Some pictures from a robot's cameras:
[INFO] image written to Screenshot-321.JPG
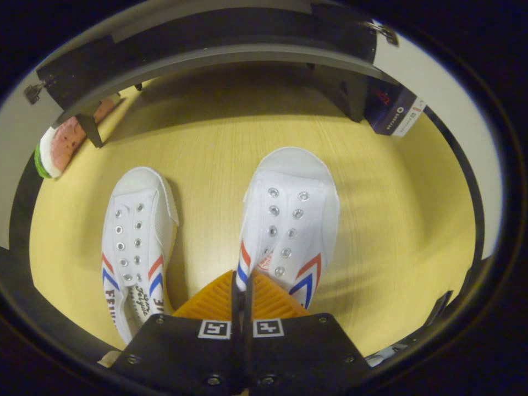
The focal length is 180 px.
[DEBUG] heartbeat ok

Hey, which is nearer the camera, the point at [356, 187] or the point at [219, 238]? The point at [219, 238]
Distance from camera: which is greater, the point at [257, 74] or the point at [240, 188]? The point at [257, 74]
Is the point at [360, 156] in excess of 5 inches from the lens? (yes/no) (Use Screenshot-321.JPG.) Yes
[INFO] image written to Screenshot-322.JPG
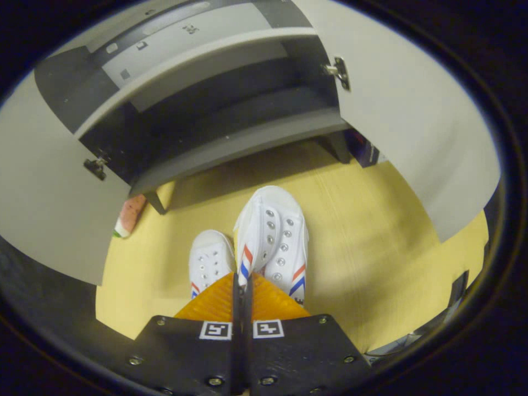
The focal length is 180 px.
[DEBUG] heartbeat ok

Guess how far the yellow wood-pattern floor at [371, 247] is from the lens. 9.2 inches
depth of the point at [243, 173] 16.2 inches
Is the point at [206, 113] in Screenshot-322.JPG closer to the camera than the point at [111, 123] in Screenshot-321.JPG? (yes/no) No
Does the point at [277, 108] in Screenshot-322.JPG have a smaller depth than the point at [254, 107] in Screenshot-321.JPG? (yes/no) No
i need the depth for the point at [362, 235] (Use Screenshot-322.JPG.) 9.9 inches
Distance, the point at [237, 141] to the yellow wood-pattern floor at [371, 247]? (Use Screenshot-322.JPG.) 12.0 inches
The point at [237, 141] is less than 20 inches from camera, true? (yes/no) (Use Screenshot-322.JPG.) Yes
